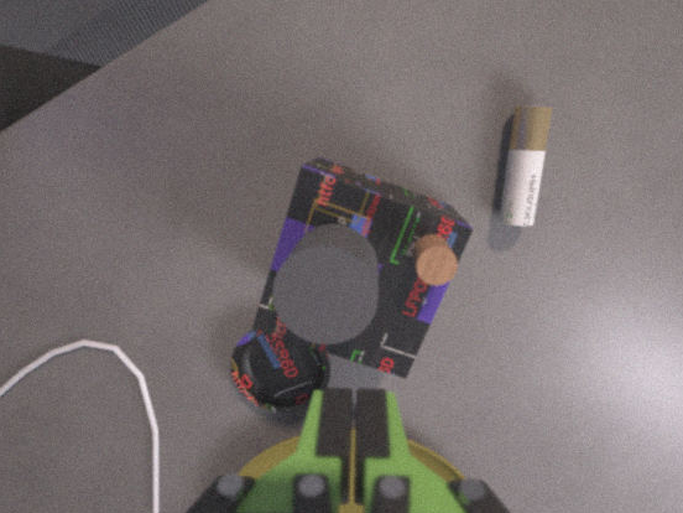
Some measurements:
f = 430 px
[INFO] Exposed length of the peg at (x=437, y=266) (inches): 0.9 inches
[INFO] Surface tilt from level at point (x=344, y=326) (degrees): 0 deg
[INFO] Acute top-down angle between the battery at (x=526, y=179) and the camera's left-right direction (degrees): 89 deg
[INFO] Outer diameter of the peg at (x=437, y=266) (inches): 0.8 inches
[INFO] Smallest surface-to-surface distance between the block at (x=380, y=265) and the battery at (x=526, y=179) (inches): 1.2 inches
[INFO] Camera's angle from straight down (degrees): 17 deg
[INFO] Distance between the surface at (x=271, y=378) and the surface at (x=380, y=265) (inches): 6.1 inches
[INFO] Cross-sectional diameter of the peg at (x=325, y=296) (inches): 1.8 inches
